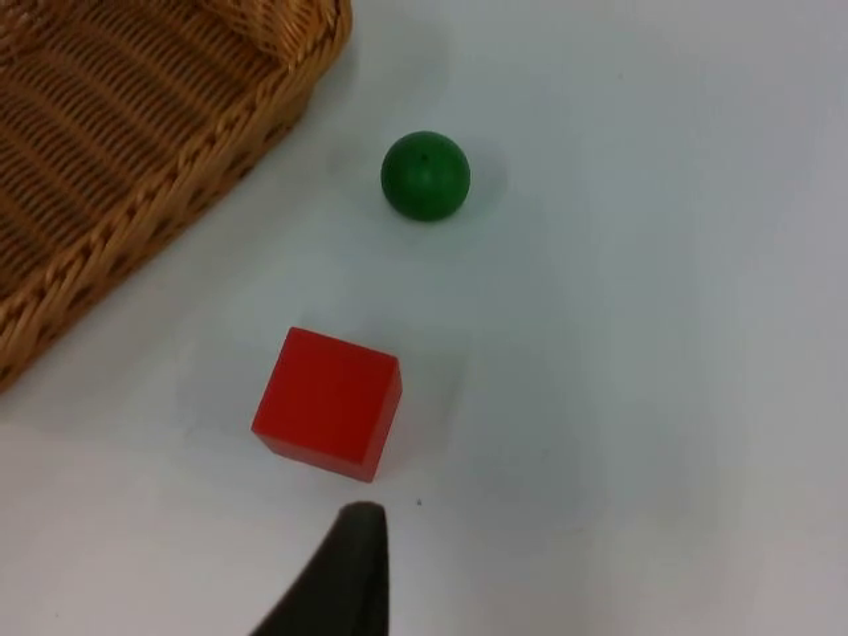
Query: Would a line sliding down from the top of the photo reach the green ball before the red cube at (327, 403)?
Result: yes
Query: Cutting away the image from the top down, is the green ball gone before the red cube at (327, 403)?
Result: yes
